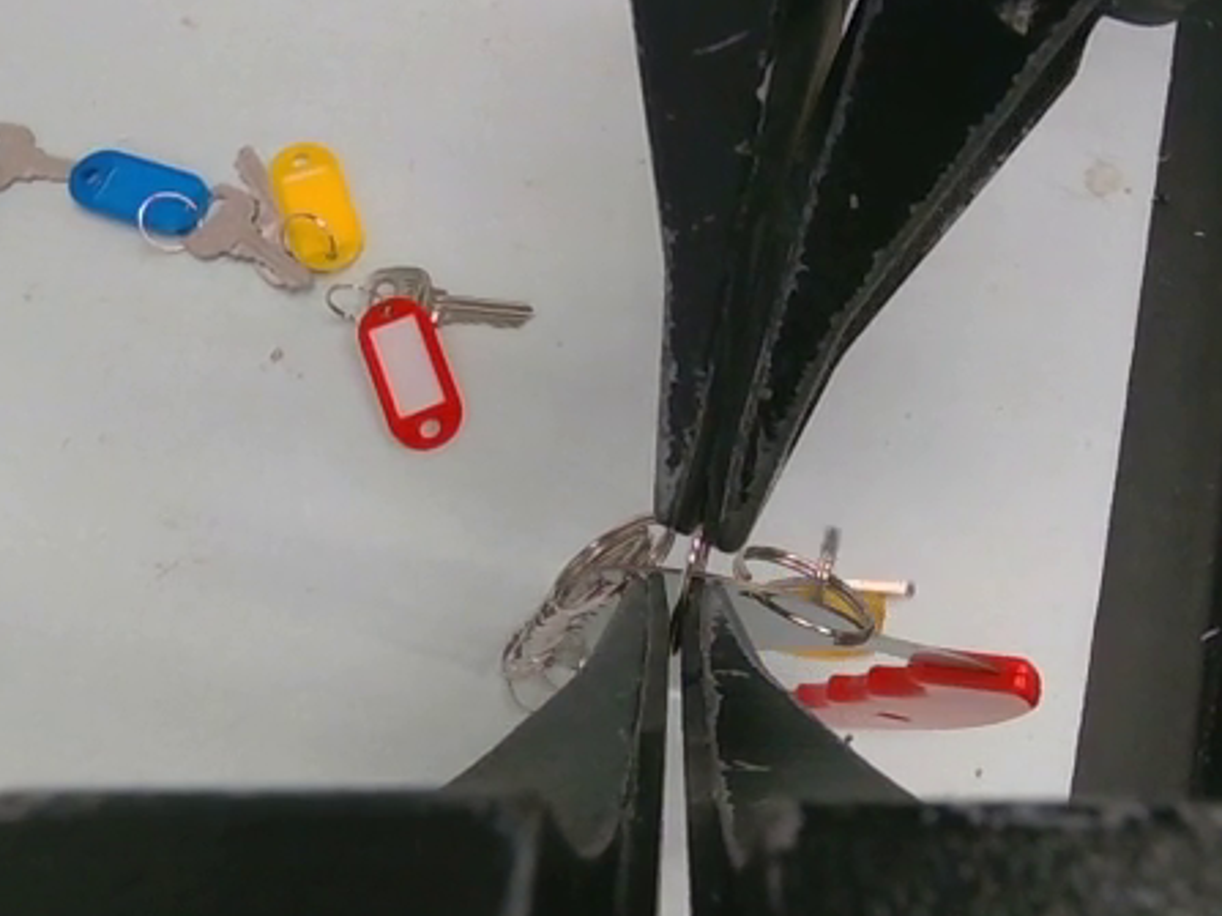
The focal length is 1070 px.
If some code reports x(the blue-tagged key at (x=135, y=190)) < x(the yellow-tagged key at (x=323, y=225)) for this photo, which way across the image, left or right, does its x-axis run?
Right

Starting at the yellow-tagged key at (x=323, y=225) and applying the offset to the blue-tagged key at (x=135, y=190) twice, on which side of the blue-tagged key at (x=135, y=190) do you land, right or left?
Left

